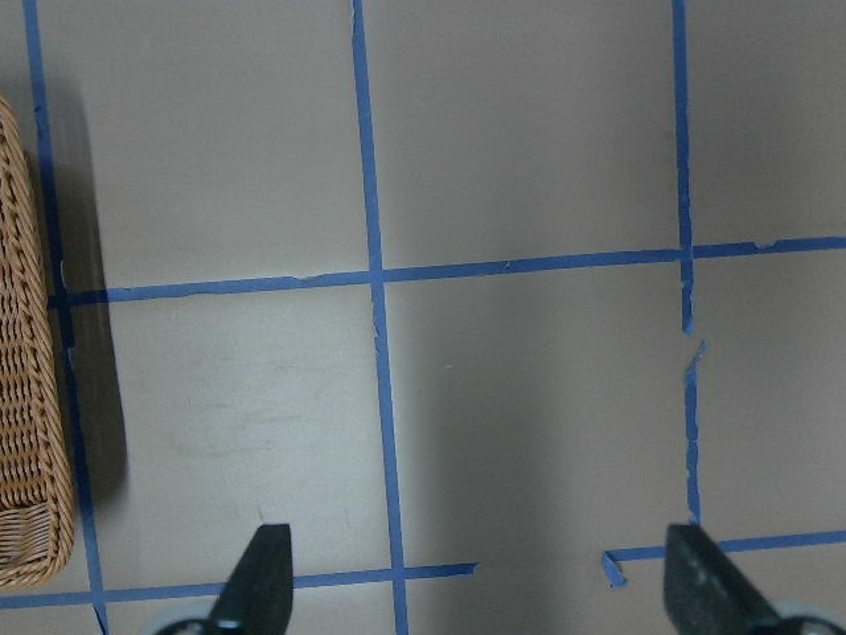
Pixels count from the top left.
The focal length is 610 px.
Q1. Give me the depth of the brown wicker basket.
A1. 46.7 cm.

